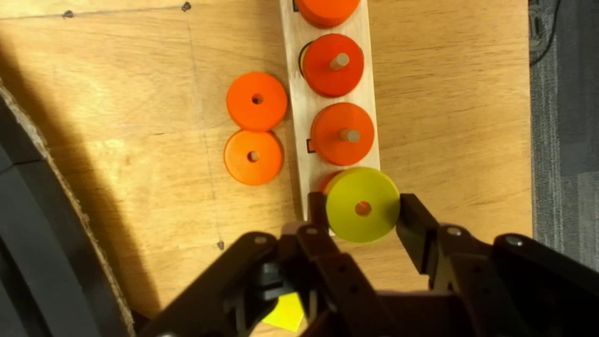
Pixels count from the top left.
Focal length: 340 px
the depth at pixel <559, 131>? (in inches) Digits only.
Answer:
48.6
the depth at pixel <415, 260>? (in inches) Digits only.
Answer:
5.7
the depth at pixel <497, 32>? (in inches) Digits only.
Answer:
9.3
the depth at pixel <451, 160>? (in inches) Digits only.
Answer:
9.6
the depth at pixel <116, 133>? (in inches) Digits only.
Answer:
8.5
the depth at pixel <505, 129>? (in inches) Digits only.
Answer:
9.7
